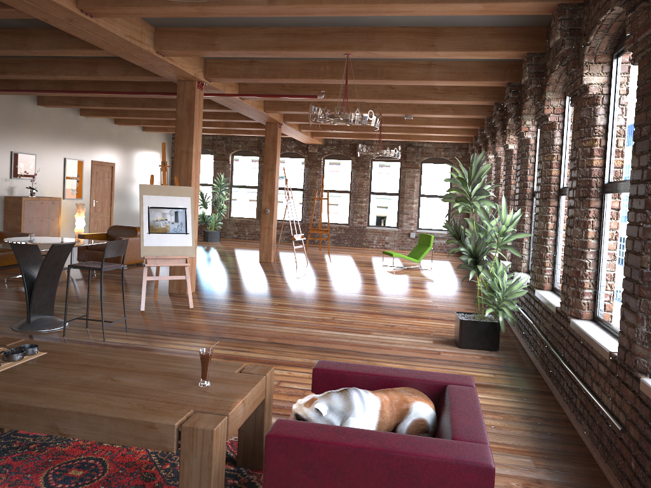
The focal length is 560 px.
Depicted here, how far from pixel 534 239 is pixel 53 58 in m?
7.25

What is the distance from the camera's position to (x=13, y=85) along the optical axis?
10.2 metres

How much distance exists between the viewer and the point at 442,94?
8.84 metres

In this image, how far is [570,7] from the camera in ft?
14.3

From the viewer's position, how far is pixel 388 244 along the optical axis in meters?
16.8

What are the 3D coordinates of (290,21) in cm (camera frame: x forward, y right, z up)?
(606, -37, 212)

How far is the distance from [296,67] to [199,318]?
3.61 meters

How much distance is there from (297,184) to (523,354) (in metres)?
12.2

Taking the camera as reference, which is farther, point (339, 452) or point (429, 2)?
point (429, 2)

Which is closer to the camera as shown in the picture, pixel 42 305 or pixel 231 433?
pixel 231 433

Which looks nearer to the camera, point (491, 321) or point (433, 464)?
point (433, 464)

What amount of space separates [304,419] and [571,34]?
358 cm

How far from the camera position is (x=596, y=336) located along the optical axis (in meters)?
3.76

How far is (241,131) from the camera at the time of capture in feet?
51.1

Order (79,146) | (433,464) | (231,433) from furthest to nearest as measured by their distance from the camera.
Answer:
1. (79,146)
2. (231,433)
3. (433,464)

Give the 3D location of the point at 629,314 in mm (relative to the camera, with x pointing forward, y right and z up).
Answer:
(3091, 1670, -528)

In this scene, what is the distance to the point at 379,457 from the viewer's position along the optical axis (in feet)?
6.86

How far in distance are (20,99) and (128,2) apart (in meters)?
7.68

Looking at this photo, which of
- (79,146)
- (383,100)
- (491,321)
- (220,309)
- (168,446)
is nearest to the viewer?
(168,446)

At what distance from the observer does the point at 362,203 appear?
16.9 meters

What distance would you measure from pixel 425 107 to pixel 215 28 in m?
4.98

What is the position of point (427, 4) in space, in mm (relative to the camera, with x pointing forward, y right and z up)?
(4567, 827, 1730)

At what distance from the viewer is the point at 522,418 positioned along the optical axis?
4069 millimetres
